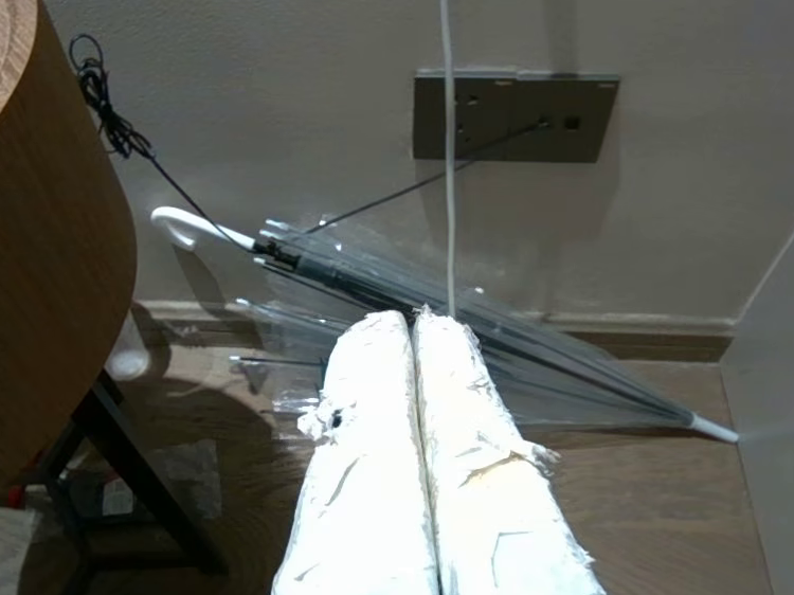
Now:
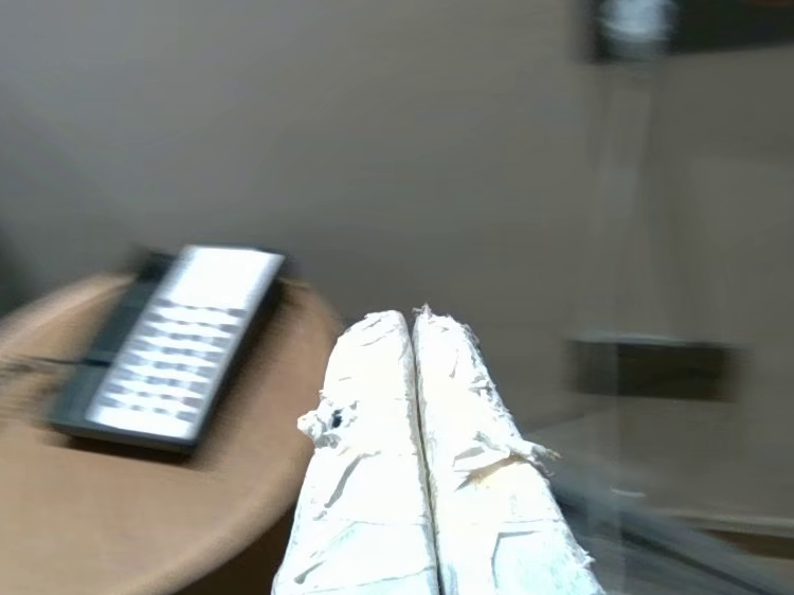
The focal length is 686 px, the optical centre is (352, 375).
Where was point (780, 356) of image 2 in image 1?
[661, 92]
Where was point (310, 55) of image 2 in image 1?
out of view
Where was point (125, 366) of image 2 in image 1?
out of view
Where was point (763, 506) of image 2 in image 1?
[621, 301]
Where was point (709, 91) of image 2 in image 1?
out of view
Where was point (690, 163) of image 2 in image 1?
out of view
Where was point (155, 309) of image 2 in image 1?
out of view
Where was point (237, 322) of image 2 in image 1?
out of view
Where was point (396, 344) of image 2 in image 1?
on the gripper
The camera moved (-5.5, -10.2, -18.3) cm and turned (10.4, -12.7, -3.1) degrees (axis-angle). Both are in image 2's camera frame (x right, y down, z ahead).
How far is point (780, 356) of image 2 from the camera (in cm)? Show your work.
Same point in image 1: (661, 92)
Lens distortion: small
Without the rotation = (661, 92) rotated by (-10.4, 12.7, 3.1) degrees = (856, 224)
Parallax in y = 224 - 356 = -132 px
Pixels from centre = 224 - 375 = -151 px
Depth = (focal length * move down - pixels from centre * move ahead) / parallax = (686 * (-10.2) - (-151) * (-18.3)) / (-132) = (-6997.2 - 2763.3) / (-132) = -9760.5 / (-132) = 73.9 cm
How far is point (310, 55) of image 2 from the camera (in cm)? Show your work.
Same point in image 1: out of view, so can't triangulate
Depth: about 61.4 cm
